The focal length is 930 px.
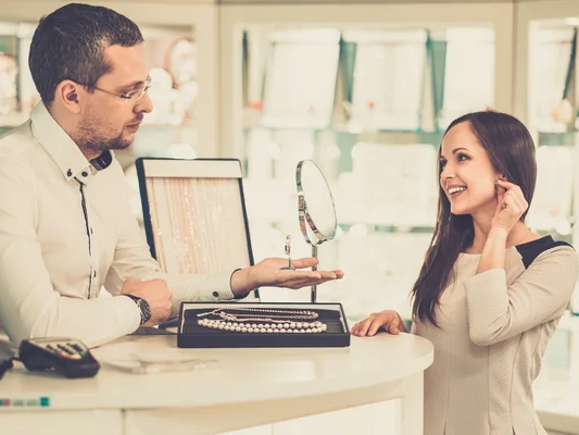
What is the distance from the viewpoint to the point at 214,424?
1.72 meters

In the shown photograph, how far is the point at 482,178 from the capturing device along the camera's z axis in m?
2.32

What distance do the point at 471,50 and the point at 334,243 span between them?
3.40ft

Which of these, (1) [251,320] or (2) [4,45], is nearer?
(1) [251,320]

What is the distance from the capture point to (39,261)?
76.3 inches

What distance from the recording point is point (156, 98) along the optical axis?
405 centimetres

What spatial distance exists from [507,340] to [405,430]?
376mm

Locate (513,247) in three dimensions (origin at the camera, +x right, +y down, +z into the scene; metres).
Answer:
(0.56, 0.07, 2.31)

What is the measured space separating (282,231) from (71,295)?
1982 mm

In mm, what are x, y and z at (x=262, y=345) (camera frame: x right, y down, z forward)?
(-59, 278, 2017)

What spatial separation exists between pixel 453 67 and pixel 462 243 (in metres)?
1.81

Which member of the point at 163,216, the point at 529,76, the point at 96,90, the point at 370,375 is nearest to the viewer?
the point at 370,375

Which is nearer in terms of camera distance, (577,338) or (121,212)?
(121,212)

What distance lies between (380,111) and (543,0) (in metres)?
0.85

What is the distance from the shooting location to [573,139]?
3.82 meters

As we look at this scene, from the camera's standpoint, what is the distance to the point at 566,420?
3.69m

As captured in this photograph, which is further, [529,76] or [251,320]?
[529,76]

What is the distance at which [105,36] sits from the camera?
220 centimetres

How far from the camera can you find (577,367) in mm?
3875

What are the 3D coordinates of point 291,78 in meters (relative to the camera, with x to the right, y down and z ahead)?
(0.01, -0.62, 4.15)

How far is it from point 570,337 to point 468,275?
1769 mm

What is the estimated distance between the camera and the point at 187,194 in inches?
110

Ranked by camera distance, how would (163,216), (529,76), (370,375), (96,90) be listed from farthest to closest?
1. (529,76)
2. (163,216)
3. (96,90)
4. (370,375)
